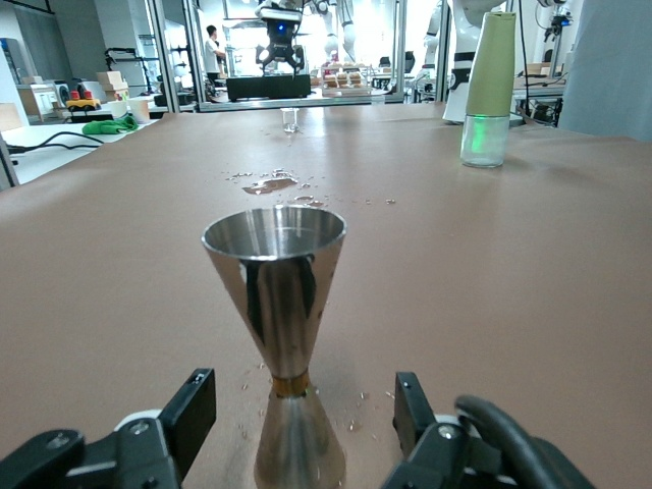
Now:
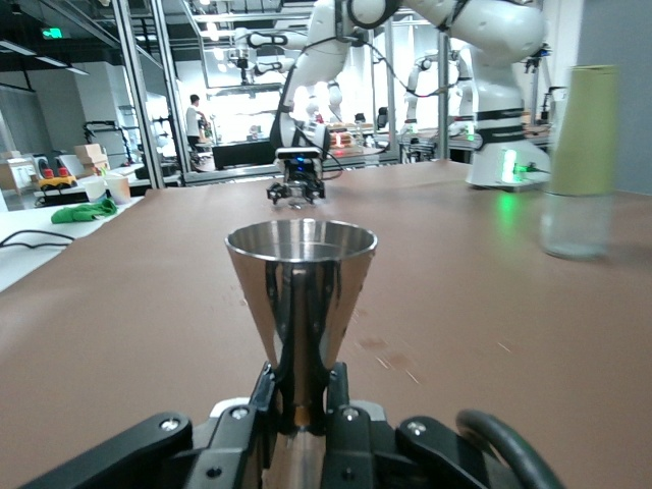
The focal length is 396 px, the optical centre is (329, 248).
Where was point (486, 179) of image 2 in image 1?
[457, 115]
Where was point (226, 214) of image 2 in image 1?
[230, 132]
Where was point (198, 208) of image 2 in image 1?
[207, 128]
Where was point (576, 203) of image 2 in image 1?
[481, 122]
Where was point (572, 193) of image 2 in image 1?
[478, 114]
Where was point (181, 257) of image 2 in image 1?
[188, 156]
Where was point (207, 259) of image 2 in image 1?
[207, 158]
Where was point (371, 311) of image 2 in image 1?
[313, 186]
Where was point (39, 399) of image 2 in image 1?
[92, 213]
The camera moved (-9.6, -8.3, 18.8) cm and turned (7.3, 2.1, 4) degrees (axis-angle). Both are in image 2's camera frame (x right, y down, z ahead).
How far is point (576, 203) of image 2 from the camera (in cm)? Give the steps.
Same point in image 1: (481, 122)
Lens distortion: small
With the camera's turn undone = (481, 122) rotated by (-7.3, -2.1, -4) degrees = (453, 168)
Parallax in x = 453 - 576 = -123 px
Pixels from centre = 453 - 329 = 124 px
Depth = (focal length * move right - pixels from centre * move ahead) / parallax = (396 * (-9.6) - 124 * 18.8) / (-123) = (-3801.6 - 2331.2) / (-123) = -6132.8 / (-123) = 49.9 cm
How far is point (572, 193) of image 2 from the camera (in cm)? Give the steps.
Same point in image 1: (478, 114)
Lens distortion: small
With the camera's turn undone = (478, 114) rotated by (-7.3, -2.1, -4) degrees = (449, 160)
Parallax in x = 449 - 572 = -123 px
Pixels from centre = 449 - 329 = 120 px
Depth = (focal length * move right - pixels from centre * move ahead) / parallax = (396 * (-9.6) - 120 * 18.8) / (-123) = (-3801.6 - 2256) / (-123) = -6057.6 / (-123) = 49.2 cm
